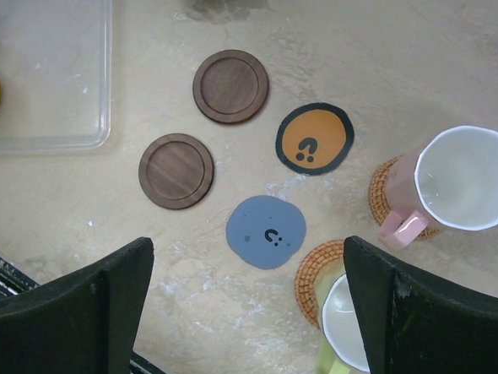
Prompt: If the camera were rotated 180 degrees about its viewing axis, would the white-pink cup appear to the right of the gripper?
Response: no

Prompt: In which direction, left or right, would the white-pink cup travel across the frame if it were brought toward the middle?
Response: left

